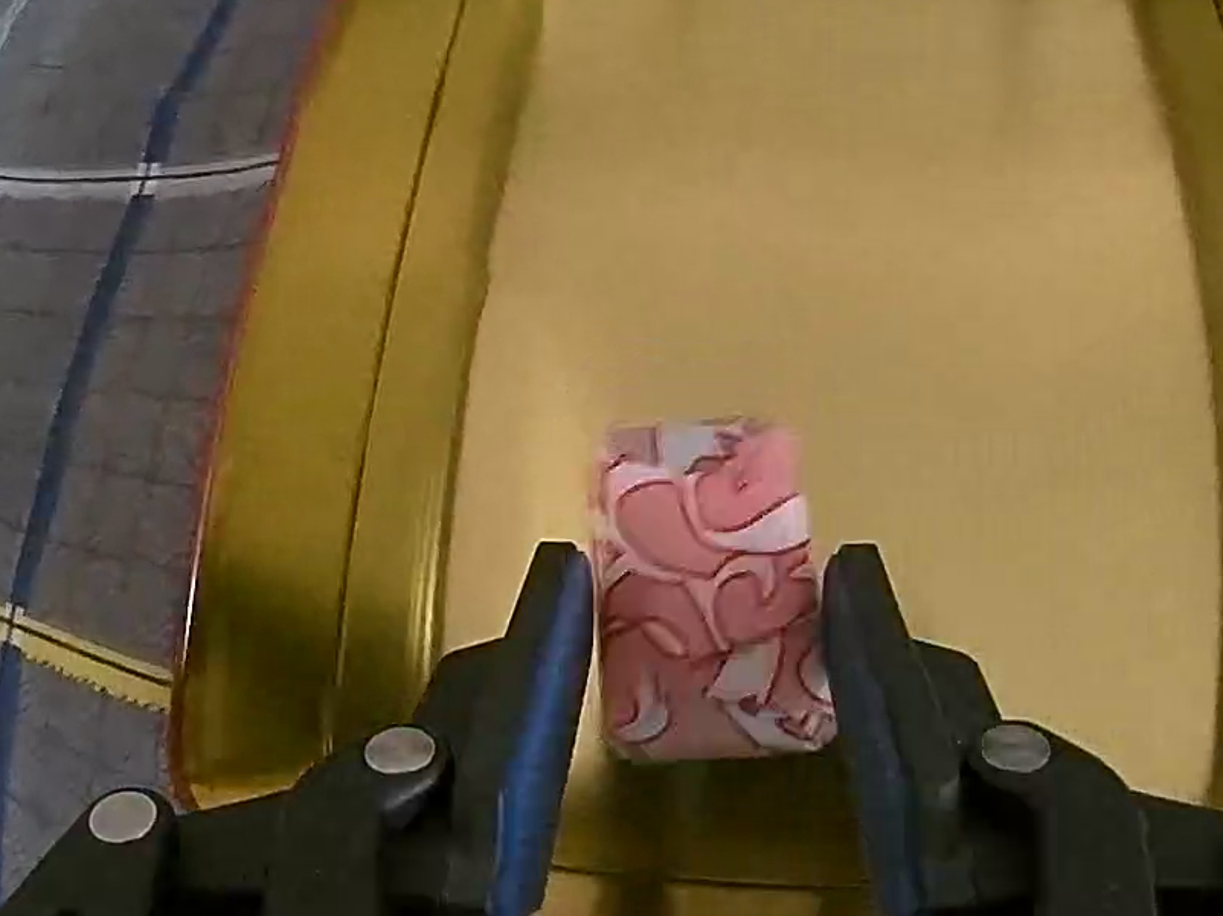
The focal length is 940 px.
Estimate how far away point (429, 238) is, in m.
0.178
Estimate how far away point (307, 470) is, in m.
0.136
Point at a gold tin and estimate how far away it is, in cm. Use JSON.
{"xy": [349, 212], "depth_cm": 15.1}
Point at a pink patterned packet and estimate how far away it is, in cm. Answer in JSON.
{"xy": [708, 593], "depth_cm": 12.3}
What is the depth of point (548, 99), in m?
0.193
